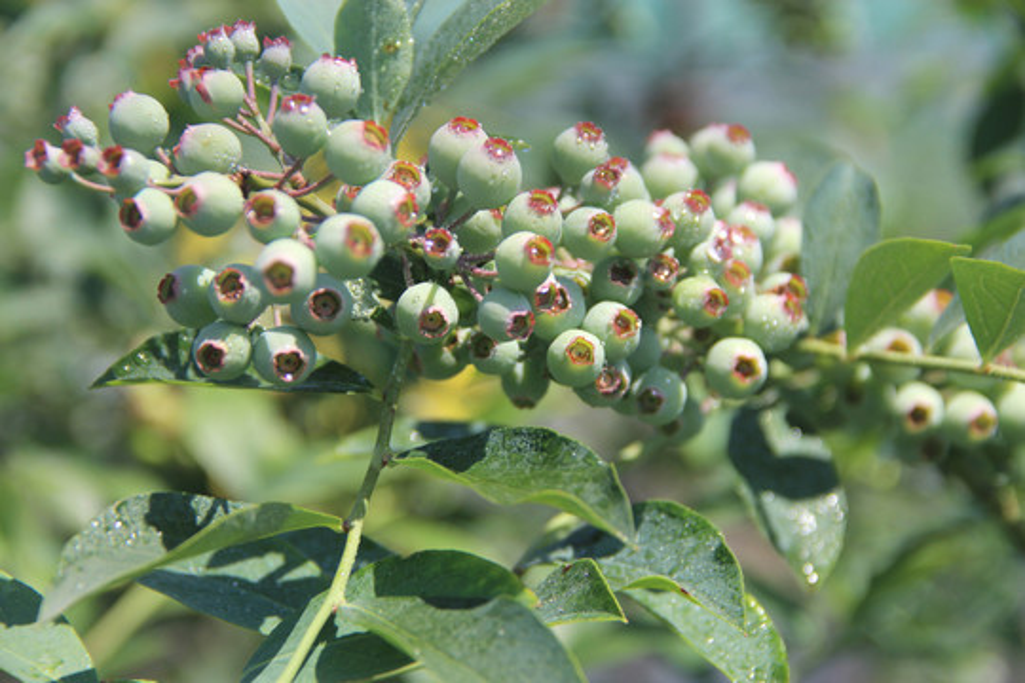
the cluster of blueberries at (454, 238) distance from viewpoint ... 25 centimeters
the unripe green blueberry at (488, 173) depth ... 24 centimeters
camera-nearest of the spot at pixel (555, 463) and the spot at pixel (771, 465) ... the spot at pixel (555, 463)
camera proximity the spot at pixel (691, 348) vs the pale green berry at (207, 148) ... the pale green berry at (207, 148)
